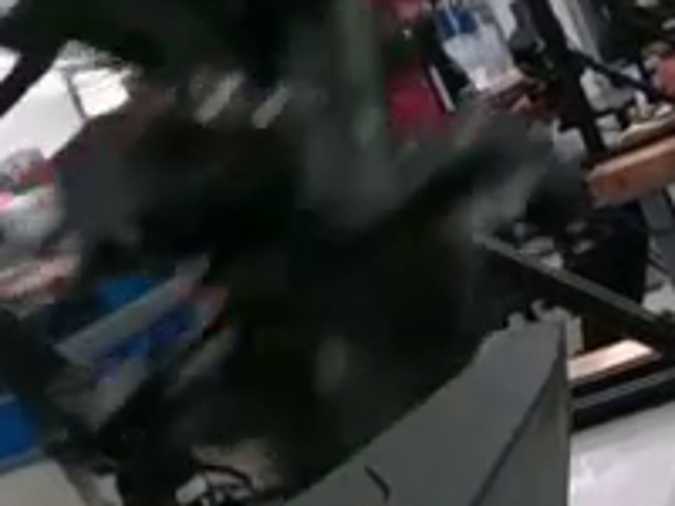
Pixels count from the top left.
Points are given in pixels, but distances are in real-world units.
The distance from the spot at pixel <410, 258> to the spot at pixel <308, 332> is 37 mm.
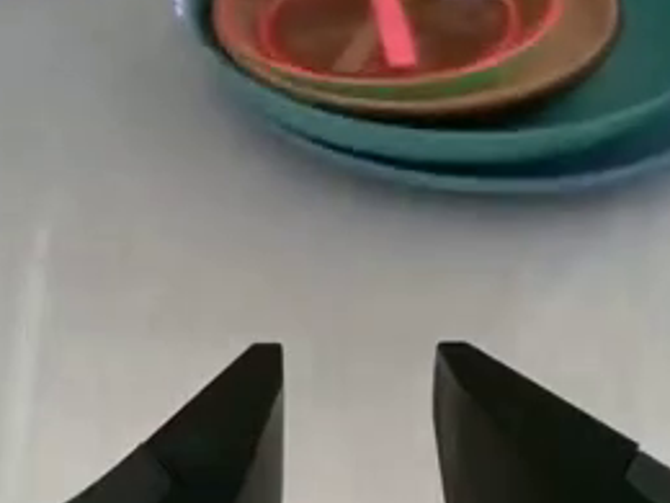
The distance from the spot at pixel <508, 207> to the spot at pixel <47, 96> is 230 mm.
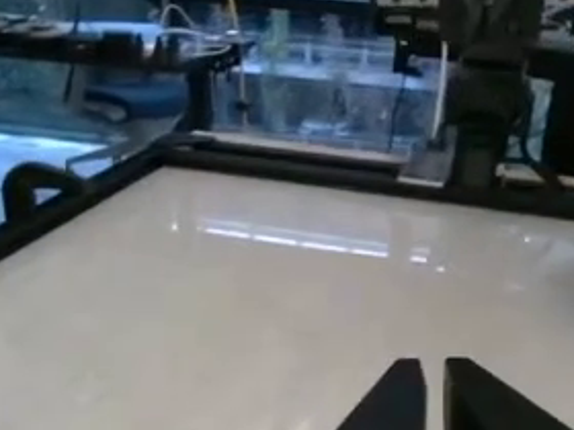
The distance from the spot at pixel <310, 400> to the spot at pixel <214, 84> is 2095 mm.
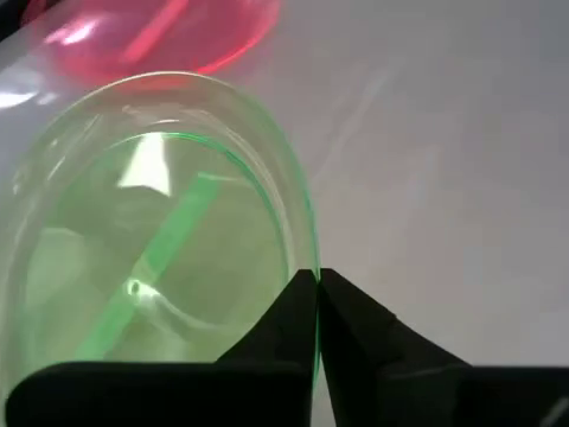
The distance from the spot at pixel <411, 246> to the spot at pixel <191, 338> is 110 mm.
